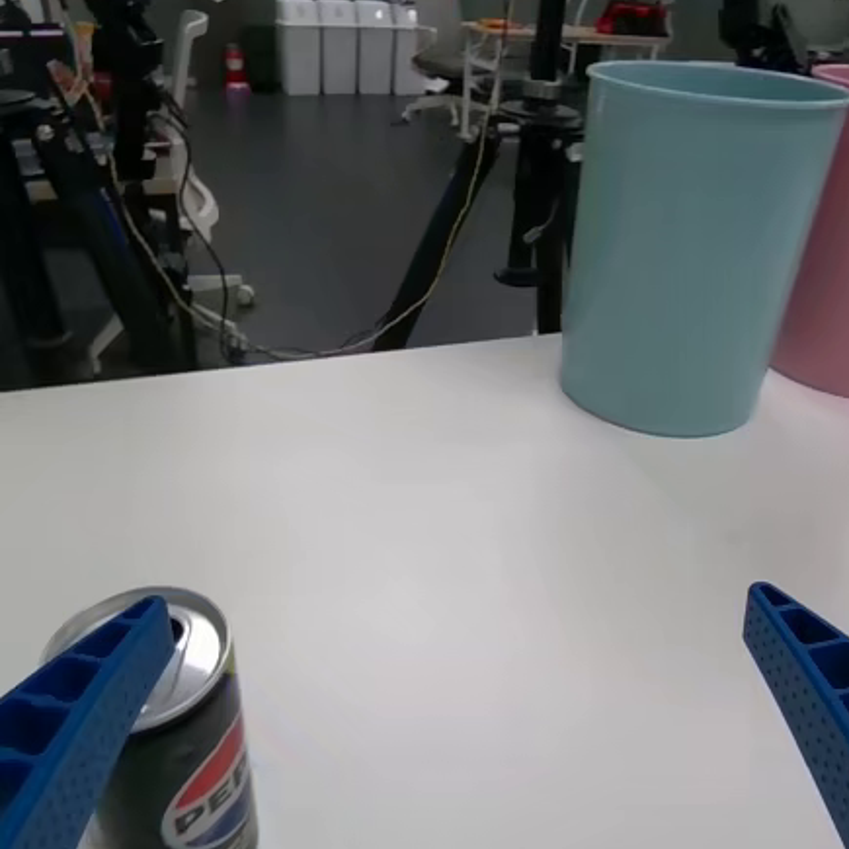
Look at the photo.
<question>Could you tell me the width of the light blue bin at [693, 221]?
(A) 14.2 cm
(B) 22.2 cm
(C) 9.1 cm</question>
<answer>A</answer>
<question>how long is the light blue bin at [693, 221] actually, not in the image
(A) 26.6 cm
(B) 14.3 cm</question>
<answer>A</answer>
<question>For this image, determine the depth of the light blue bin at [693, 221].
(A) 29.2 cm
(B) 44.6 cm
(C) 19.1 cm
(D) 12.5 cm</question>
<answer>B</answer>
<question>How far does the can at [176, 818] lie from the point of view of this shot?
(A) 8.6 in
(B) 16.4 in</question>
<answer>A</answer>
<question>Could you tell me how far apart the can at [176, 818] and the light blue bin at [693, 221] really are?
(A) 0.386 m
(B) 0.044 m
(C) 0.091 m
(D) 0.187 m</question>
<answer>A</answer>
